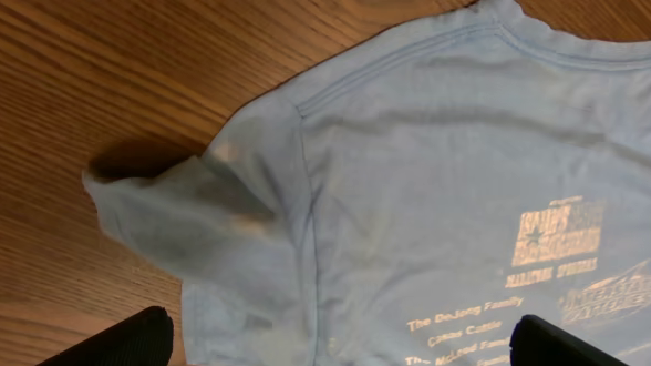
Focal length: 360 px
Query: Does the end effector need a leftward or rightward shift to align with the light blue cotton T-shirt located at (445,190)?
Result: right
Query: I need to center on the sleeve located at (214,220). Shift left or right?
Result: left
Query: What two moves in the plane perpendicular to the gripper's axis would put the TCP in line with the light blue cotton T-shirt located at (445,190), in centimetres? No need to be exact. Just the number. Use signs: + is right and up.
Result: 8, -4
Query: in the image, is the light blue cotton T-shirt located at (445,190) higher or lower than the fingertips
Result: higher
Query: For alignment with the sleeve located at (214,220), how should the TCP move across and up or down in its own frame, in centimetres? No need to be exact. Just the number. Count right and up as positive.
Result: -8, -4
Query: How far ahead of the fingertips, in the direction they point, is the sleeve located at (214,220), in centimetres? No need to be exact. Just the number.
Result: 13
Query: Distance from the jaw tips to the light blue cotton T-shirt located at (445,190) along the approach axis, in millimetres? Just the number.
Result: 178
